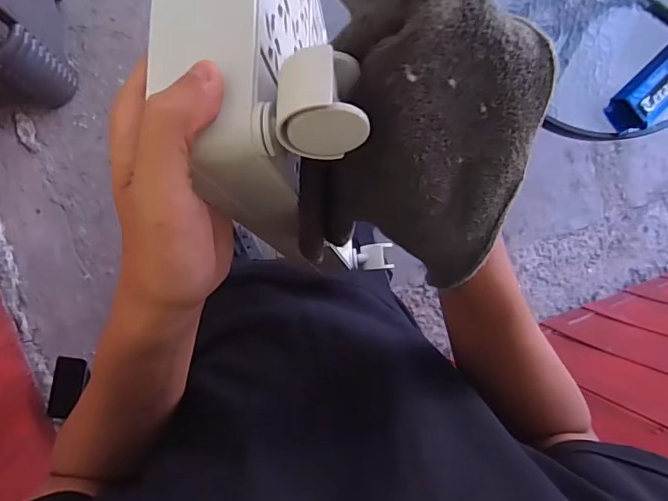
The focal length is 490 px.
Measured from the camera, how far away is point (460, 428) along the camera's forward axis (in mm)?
277

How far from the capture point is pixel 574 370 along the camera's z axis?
1386 mm

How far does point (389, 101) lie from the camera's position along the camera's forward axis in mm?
179

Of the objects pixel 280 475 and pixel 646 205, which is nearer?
pixel 280 475

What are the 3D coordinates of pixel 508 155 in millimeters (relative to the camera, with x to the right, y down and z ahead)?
(71, -39, 204)

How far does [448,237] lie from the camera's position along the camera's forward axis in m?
0.230

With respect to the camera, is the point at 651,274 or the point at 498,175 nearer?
the point at 498,175

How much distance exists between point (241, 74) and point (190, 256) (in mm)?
76

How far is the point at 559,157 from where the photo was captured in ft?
5.528

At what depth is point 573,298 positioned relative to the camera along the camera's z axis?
1.778m

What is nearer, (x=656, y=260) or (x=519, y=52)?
(x=519, y=52)

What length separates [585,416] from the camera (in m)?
0.396

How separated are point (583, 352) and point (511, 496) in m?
1.426

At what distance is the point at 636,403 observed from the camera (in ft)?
3.927

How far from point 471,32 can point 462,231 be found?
0.088 metres

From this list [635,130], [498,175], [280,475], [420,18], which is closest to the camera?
[420,18]

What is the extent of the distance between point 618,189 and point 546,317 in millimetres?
525

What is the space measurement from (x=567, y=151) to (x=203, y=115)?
1750 millimetres

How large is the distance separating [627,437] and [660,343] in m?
0.490

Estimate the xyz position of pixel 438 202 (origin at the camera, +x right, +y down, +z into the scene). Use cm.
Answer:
(4.5, -2.0, 21.2)

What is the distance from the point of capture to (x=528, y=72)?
188mm

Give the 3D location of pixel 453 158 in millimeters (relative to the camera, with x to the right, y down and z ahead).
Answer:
(48, -37, 201)

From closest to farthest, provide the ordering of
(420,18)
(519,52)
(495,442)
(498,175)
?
1. (420,18)
2. (519,52)
3. (498,175)
4. (495,442)
